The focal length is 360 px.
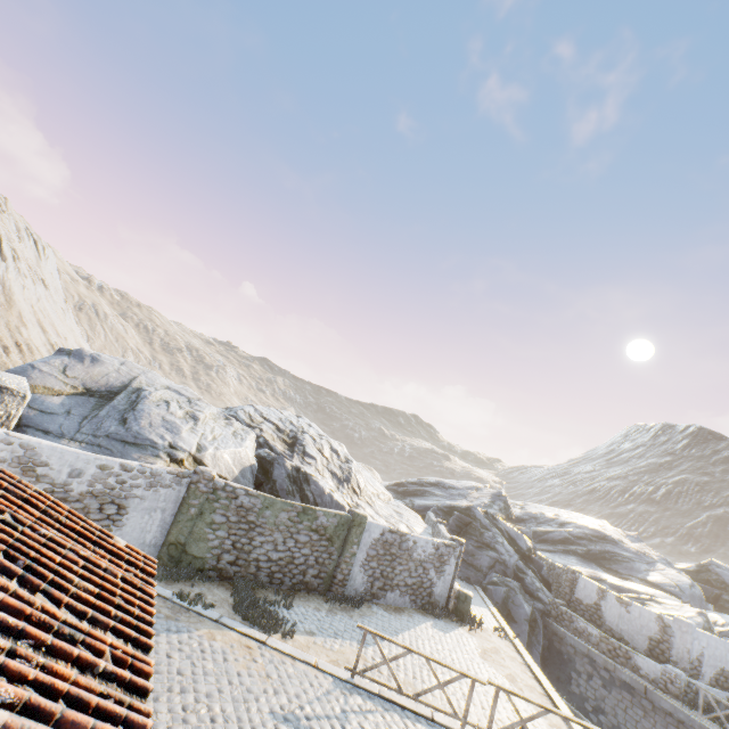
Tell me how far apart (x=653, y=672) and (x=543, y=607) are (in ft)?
19.8

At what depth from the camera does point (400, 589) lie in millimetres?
15641

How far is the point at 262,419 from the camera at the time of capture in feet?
78.2

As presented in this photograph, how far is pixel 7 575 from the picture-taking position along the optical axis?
9.82 feet

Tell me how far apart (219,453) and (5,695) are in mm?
13125

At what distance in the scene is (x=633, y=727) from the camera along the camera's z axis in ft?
54.0

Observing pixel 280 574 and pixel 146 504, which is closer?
pixel 146 504

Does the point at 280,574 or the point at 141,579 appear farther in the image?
the point at 280,574

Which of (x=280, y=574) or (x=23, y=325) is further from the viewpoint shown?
(x=23, y=325)

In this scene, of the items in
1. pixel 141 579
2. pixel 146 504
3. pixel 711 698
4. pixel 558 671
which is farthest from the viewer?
pixel 558 671

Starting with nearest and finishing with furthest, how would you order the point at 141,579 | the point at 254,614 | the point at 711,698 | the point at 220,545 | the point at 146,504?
the point at 141,579 < the point at 254,614 < the point at 146,504 < the point at 220,545 < the point at 711,698

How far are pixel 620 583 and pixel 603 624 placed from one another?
7.78 m

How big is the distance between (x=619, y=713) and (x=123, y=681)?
24279 millimetres

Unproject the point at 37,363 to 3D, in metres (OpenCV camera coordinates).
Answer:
(-12.33, -0.02, 13.73)

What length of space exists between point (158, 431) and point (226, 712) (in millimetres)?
9109

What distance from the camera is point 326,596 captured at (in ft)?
45.9

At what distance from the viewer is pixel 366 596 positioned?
14.8 meters

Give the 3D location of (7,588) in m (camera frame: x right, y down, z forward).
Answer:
(-2.81, 1.76, 2.87)

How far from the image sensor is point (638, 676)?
1736cm

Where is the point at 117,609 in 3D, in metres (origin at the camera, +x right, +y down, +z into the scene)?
(-2.43, 2.42, 3.60)

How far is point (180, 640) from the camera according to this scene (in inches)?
338

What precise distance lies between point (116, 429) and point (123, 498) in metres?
2.84

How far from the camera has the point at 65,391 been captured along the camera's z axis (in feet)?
45.0
